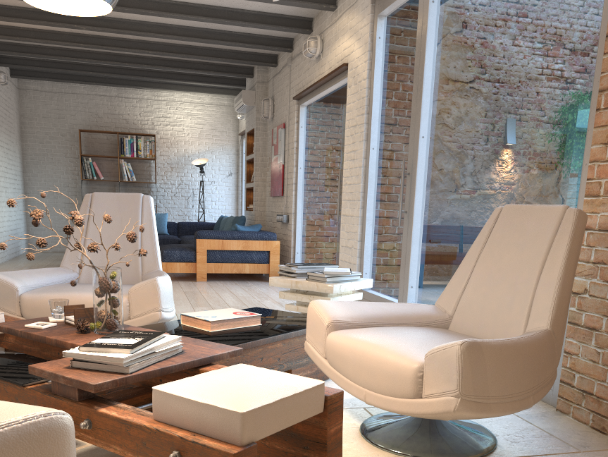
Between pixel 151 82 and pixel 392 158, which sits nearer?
pixel 392 158

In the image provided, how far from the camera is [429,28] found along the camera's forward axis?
4725 millimetres

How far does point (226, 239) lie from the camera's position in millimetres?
7903

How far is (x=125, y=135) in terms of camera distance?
1205cm

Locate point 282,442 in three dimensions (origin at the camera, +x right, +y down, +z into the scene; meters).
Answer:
(-0.07, 0.71, 1.98)

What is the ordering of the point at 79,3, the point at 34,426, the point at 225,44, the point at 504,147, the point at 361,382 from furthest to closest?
the point at 225,44 > the point at 504,147 > the point at 361,382 > the point at 79,3 > the point at 34,426

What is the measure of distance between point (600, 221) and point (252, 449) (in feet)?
6.56

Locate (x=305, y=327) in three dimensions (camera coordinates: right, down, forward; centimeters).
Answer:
(1, 50, 311)

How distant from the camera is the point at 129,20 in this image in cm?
788

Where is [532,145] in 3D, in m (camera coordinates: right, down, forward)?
(1.25, -0.44, 3.49)

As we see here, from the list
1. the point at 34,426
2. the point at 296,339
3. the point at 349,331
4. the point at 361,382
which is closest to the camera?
the point at 34,426

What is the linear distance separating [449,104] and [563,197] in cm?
147

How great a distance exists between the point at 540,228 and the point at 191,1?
5.51m

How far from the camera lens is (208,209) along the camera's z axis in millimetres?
12486

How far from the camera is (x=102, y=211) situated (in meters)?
4.21

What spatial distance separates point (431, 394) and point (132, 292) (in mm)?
1977

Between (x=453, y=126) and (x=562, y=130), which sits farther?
(x=453, y=126)

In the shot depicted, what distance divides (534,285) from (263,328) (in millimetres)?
1284

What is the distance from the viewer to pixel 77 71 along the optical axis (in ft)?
33.8

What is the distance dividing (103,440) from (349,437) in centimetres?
107

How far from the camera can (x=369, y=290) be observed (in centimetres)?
567

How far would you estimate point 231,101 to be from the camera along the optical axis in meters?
12.5

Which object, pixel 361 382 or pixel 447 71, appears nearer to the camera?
pixel 361 382
